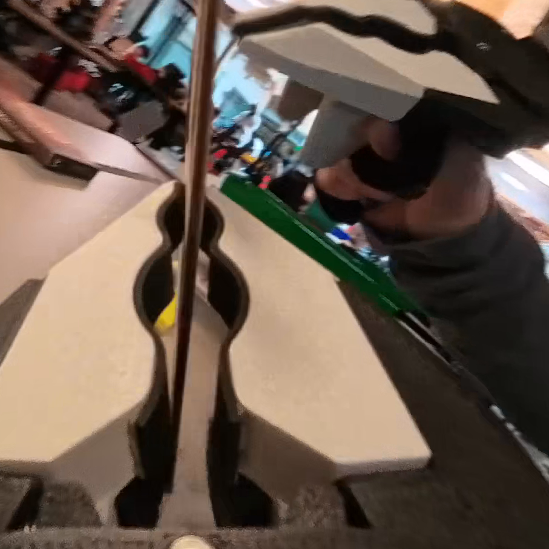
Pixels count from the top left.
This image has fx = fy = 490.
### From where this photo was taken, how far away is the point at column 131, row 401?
approx. 7.1 centimetres

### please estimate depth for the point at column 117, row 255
approx. 9.8 centimetres

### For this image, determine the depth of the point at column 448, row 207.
approx. 25.7 centimetres

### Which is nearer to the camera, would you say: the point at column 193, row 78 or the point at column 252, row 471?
the point at column 252, row 471

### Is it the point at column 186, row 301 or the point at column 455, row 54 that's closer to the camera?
the point at column 186, row 301

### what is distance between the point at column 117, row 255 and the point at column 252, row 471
approx. 4.9 centimetres

